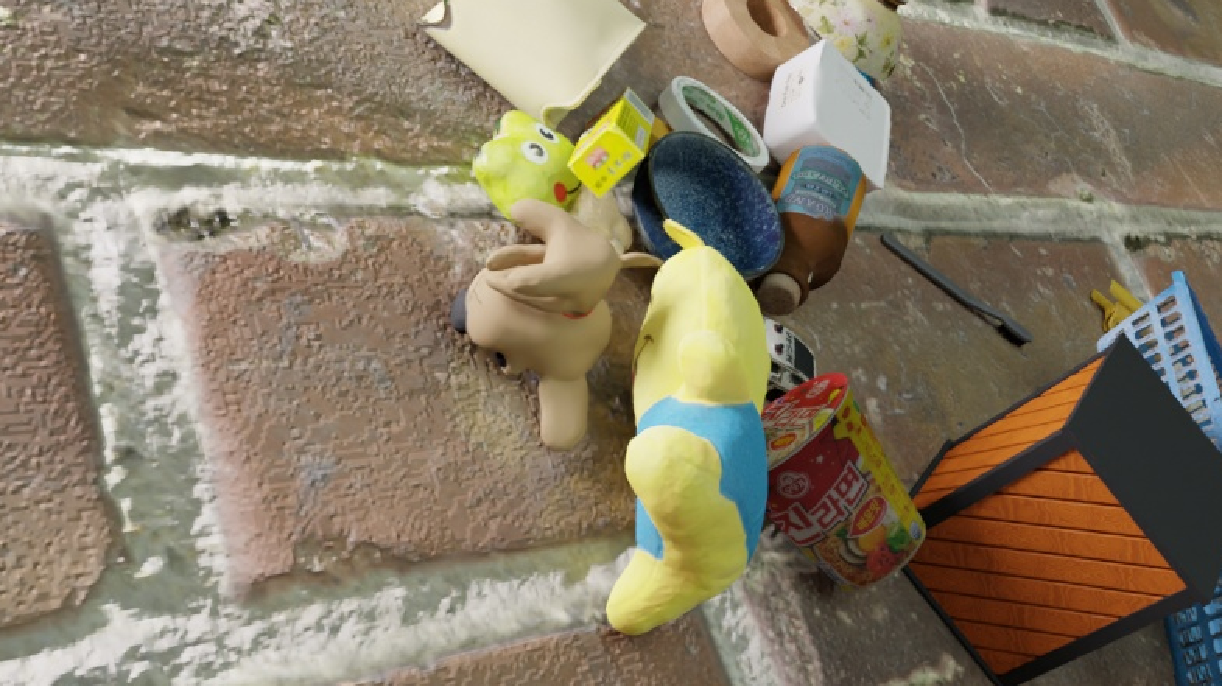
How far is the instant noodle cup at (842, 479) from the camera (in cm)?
89.4
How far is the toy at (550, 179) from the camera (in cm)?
90.1
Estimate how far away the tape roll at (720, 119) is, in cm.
105.5
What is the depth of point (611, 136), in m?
0.91
